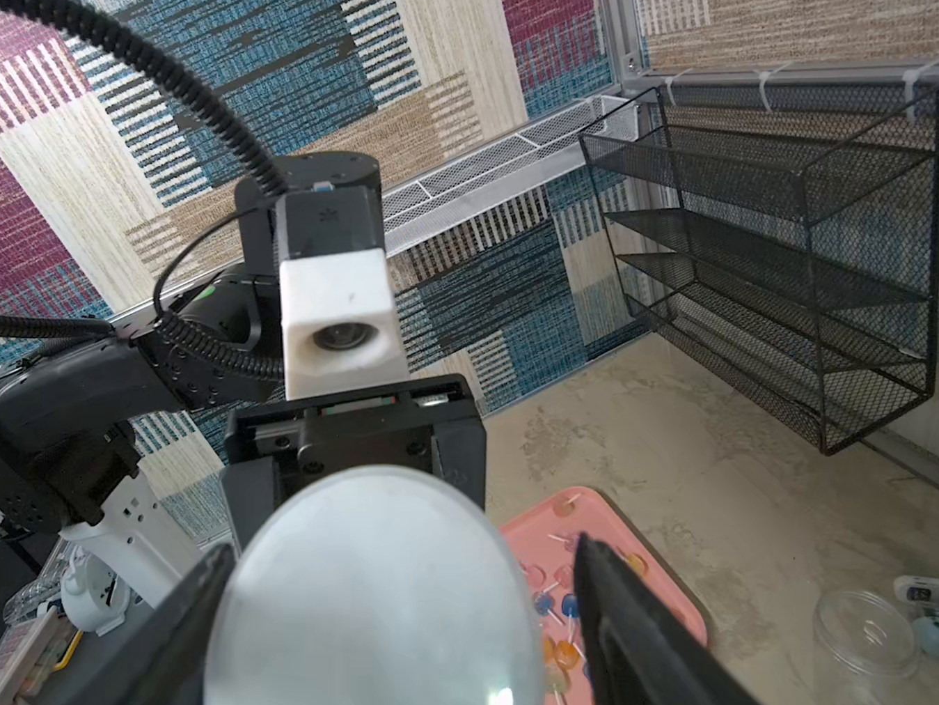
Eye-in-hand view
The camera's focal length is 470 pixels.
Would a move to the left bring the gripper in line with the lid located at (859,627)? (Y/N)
N
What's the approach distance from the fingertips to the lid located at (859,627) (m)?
0.145
